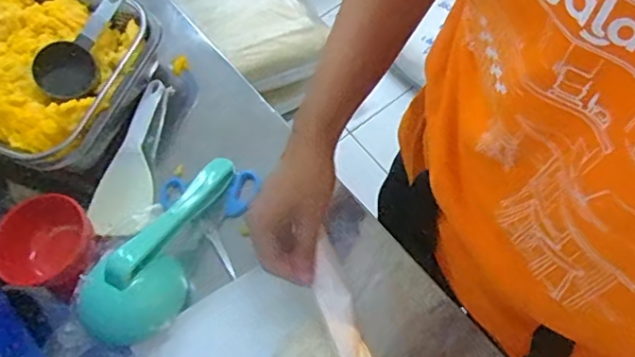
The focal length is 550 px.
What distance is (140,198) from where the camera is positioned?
620 mm

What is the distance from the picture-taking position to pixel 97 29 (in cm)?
64.2

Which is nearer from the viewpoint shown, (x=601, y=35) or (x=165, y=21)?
(x=601, y=35)

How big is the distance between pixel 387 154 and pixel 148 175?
1.210ft

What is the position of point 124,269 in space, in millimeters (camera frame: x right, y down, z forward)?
(-181, 85, 540)

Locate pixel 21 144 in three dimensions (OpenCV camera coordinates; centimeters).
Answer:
(-31.2, -3.7, 61.0)

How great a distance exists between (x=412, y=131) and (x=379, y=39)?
110 millimetres

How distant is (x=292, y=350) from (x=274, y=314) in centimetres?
7.1

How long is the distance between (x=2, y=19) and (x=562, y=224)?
668mm

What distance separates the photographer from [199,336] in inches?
21.92

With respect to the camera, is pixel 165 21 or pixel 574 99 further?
pixel 165 21

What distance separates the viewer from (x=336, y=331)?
49.3cm

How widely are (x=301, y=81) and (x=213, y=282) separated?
105.9 cm

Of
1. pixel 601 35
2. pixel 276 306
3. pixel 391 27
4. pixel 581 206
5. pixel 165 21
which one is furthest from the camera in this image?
pixel 165 21

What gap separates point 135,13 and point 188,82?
104mm

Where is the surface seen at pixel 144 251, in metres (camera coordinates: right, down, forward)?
(-0.164, 0.069, 0.543)

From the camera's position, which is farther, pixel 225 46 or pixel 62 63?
pixel 225 46

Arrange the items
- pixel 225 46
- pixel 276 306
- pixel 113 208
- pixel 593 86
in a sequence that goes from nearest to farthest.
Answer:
pixel 593 86 → pixel 276 306 → pixel 113 208 → pixel 225 46

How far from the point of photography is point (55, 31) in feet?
2.206

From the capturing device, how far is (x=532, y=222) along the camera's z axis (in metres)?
0.281

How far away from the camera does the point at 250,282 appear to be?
0.568 m

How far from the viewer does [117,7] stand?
0.647m

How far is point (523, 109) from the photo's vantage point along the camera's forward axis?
244 millimetres
